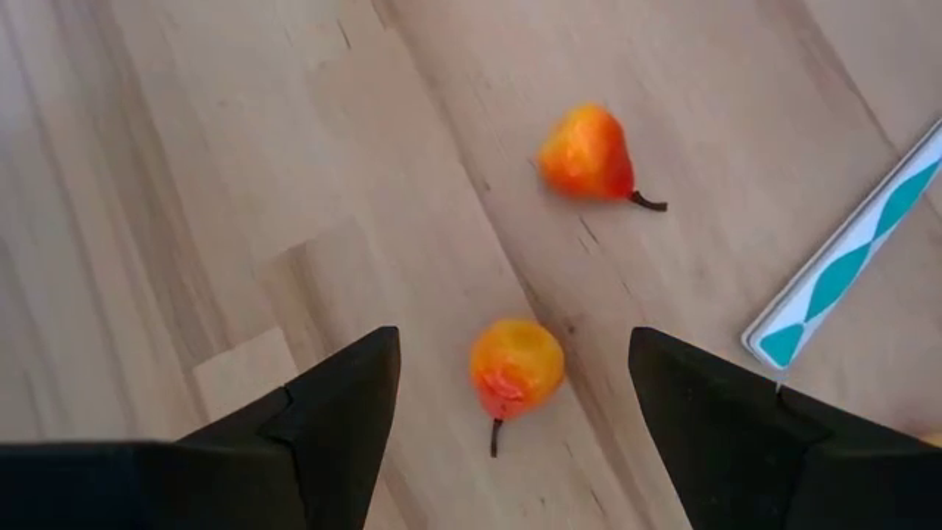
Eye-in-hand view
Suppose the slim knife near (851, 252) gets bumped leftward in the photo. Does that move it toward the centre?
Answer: yes
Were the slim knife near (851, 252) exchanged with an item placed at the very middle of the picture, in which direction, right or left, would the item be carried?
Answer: right
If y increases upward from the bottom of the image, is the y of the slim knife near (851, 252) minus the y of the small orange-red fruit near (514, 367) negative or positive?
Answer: positive
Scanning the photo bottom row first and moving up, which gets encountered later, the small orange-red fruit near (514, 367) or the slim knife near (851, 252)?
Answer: the slim knife
